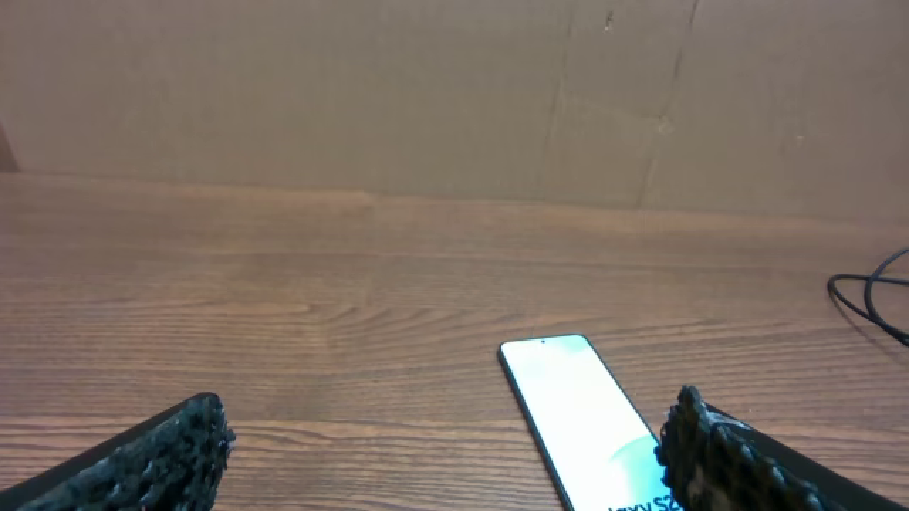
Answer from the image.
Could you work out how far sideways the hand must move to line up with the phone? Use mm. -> Right by 90 mm.
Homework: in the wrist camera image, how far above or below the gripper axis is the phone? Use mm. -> Down by 164 mm.
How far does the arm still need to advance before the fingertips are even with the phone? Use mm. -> 145 mm.
